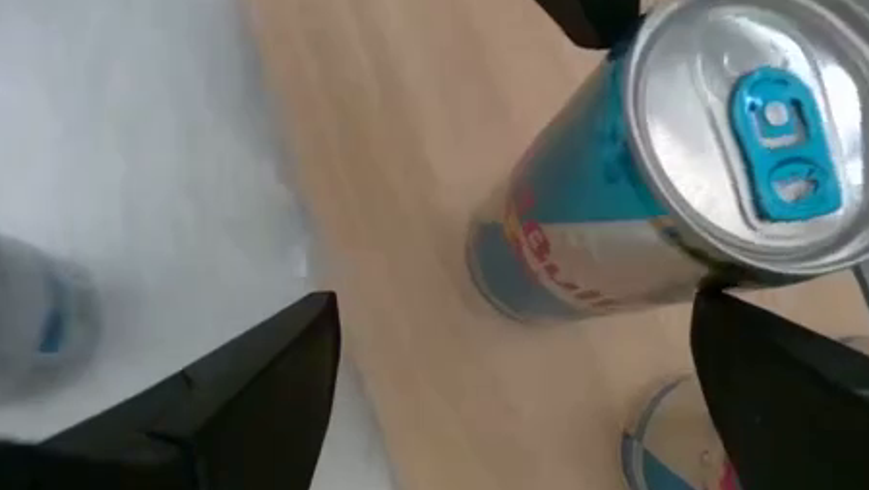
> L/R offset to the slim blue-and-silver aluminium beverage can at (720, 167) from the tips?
right: 3 centimeters
